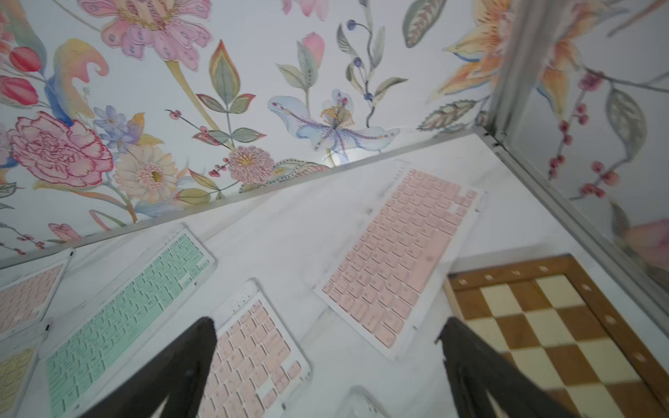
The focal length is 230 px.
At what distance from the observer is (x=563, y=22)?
0.998ft

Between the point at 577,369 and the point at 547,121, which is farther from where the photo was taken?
the point at 547,121

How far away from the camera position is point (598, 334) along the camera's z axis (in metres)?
0.195

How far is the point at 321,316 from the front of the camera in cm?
28.7

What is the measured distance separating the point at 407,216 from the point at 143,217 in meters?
0.544

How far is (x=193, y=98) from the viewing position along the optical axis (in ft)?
1.210

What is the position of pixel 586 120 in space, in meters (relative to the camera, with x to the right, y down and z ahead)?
(0.344, -0.099, 0.309)

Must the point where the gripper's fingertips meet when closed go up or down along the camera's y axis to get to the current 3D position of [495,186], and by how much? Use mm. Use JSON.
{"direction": "up", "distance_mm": 69}

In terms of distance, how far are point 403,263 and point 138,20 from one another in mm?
446

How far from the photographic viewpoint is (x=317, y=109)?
0.406m

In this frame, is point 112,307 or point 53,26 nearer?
point 53,26

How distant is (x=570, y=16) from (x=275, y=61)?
39.1 cm

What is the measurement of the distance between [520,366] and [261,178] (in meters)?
0.447

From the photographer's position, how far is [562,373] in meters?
0.187

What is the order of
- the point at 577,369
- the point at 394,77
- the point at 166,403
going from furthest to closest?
1. the point at 394,77
2. the point at 577,369
3. the point at 166,403

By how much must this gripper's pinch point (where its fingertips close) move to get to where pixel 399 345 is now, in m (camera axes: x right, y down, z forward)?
(0.076, 0.094, 0.154)

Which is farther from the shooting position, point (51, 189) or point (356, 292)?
point (51, 189)

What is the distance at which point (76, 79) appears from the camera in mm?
331

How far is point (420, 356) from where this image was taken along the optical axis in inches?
9.44

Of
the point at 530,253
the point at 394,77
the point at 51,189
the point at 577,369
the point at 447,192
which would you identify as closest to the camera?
the point at 577,369

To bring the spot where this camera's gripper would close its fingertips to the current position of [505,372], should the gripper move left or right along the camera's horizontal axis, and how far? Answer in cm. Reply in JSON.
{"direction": "right", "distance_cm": 5.0}

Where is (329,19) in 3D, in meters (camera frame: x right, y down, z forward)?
(0.003, -0.231, 0.319)

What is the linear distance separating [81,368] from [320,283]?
1.128ft

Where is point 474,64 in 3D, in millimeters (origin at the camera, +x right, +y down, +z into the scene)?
(236, -202, 373)

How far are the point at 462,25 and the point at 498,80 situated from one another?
120 mm

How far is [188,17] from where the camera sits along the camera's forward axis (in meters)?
0.301

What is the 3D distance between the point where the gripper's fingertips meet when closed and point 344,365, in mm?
194
